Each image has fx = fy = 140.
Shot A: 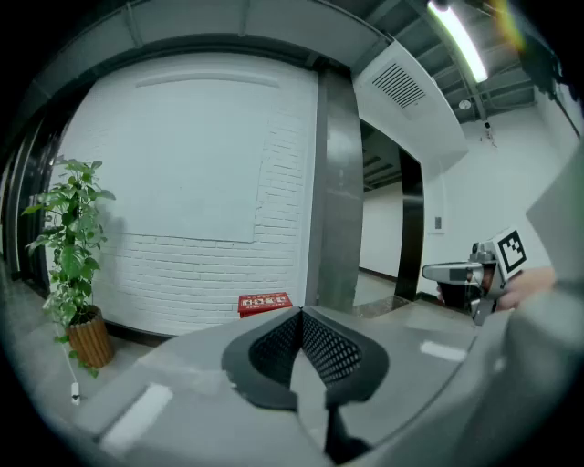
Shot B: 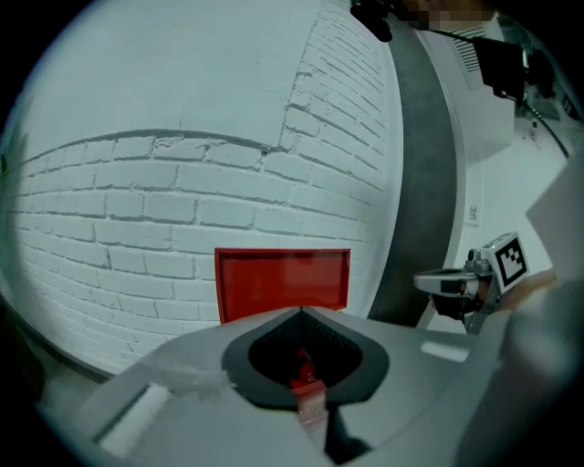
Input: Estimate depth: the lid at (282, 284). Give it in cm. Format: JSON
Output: {"answer_cm": 33.2}
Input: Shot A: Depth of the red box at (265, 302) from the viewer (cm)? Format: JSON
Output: {"answer_cm": 88.2}
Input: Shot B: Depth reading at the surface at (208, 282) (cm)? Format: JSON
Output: {"answer_cm": 27.7}
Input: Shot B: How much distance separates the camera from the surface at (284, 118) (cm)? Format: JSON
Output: {"answer_cm": 26.0}
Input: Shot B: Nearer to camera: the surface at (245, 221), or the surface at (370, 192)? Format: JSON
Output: {"answer": "surface at (245, 221)"}
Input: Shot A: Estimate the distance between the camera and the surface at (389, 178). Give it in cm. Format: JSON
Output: {"answer_cm": 252.0}
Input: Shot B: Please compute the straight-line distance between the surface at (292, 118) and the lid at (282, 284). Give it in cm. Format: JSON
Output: {"answer_cm": 40.6}
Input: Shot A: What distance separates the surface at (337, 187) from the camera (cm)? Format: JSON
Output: {"answer_cm": 96.3}
